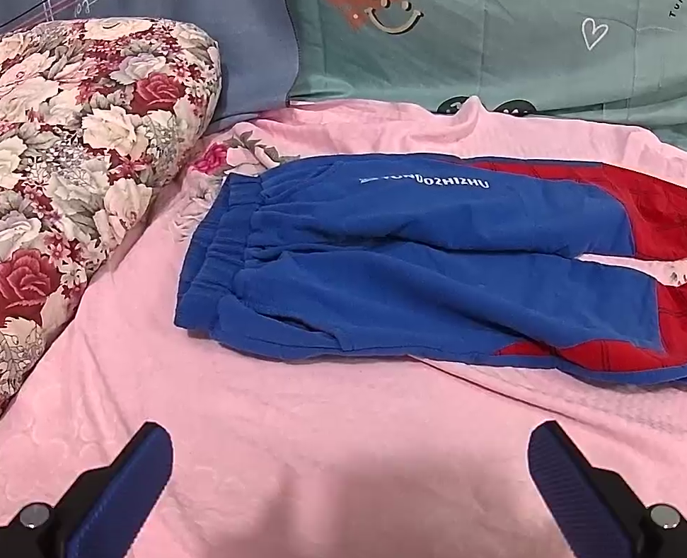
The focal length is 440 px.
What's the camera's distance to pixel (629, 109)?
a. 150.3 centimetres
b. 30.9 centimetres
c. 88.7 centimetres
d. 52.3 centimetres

d. 52.3 centimetres

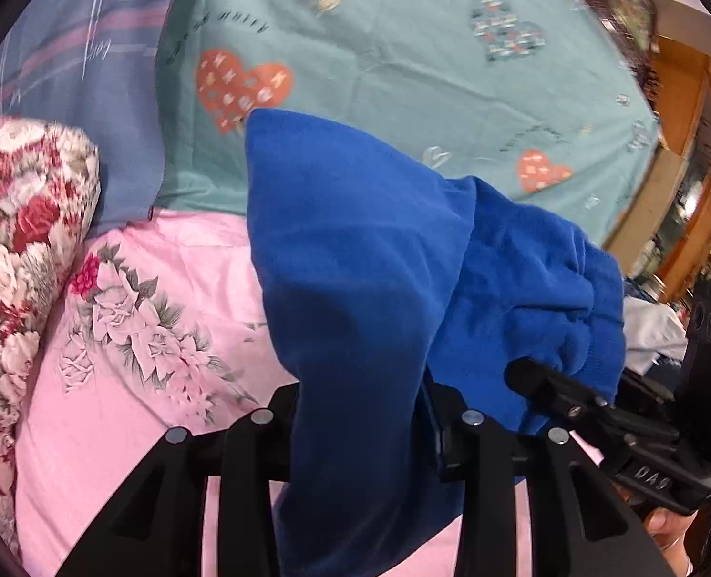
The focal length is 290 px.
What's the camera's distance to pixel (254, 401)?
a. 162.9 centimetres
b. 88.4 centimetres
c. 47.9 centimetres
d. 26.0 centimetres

d. 26.0 centimetres

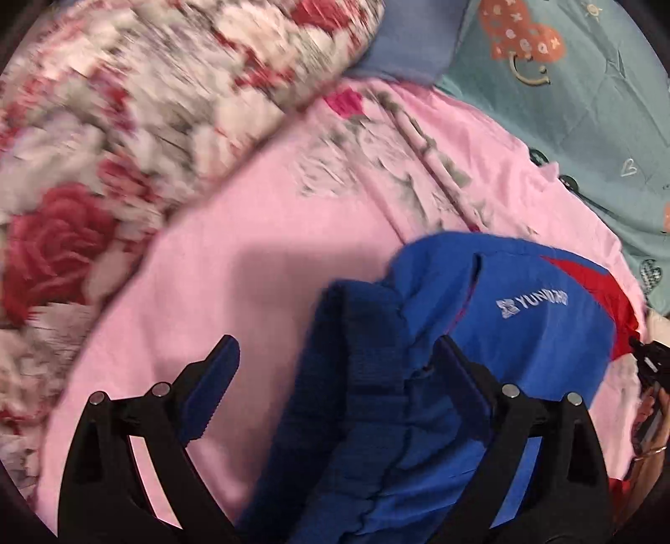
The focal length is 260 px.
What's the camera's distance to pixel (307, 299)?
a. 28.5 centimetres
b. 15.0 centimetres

b. 15.0 centimetres

